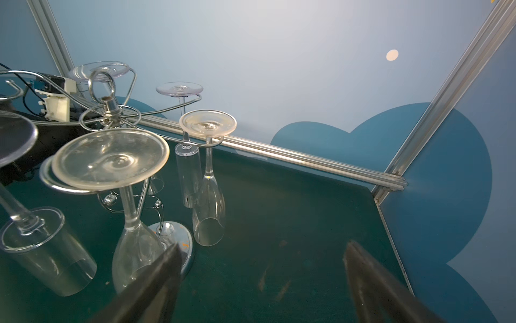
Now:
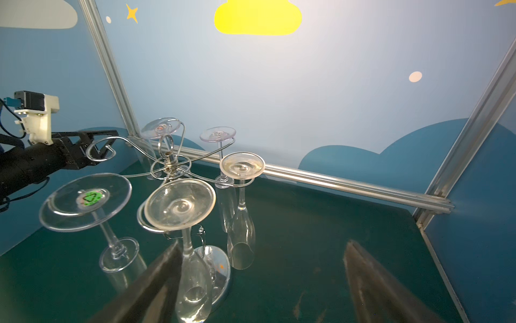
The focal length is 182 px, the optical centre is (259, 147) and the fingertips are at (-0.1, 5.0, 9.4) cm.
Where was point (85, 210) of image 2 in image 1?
out of view
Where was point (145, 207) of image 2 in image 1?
[56, 158]
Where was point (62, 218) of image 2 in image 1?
out of view
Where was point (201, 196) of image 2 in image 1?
[149, 150]
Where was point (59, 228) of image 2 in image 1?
out of view
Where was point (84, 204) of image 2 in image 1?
out of view
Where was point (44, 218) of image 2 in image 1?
out of view
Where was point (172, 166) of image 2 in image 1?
[112, 117]
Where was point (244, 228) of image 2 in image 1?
[212, 201]
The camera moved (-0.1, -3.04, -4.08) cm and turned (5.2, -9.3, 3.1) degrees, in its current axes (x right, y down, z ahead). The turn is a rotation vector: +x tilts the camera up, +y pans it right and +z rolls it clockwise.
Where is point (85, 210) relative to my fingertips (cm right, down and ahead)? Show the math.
Match in image 1: out of view, so can't triangulate
Depth ≈ 18.1 cm
Right of the camera ≈ -17.3 cm
Down from the camera ≈ 5.9 cm
From the fingertips = (right, down, depth) − fingertips = (-17.3, 5.9, 18.1) − (-0.1, 5.0, 9.4) = (-17.2, 0.9, 8.7) cm
If I closed now, would that point be between the fingertips? no
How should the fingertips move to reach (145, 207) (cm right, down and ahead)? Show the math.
Match in image 1: (56, 158)
Lens distortion: small
With the camera's turn undone = (56, 158) rotated by (-5.2, 9.3, -3.1) degrees = (112, 181)
Disparity in x = 112 − 145 = -33 px
Pixels from centre = 112 − 259 = -147 px
Depth = (focal length × move right − pixels from centre × move ahead) ÷ disparity = (182 × (-0.1) − (-147) × (-4.08)) ÷ (-33) = (-18.2 − 599.76) ÷ (-33) = -617.96 ÷ (-33) = 18.7 cm
Right of the camera ≈ -11.7 cm
Down from the camera ≈ 5.7 cm
From the fingertips = (right, down, depth) − fingertips = (-11.7, 5.7, 18.7) − (-0.1, 5.0, 9.4) = (-11.6, 0.7, 9.3) cm
If I closed now, would that point be between the fingertips? no
